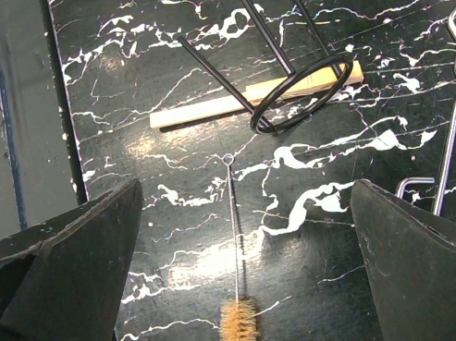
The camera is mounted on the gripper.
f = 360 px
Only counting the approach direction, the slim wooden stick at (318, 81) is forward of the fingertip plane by 13.0 centimeters.
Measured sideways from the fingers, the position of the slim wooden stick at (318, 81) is 5.4 centimeters right.
